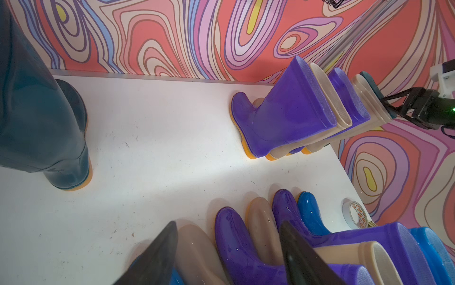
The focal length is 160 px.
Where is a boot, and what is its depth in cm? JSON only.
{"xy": [293, 115], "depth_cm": 37.3}
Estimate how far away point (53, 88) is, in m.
0.199
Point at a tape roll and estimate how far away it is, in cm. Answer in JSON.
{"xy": [354, 215], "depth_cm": 58.1}
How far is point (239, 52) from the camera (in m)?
0.595
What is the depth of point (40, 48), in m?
0.387
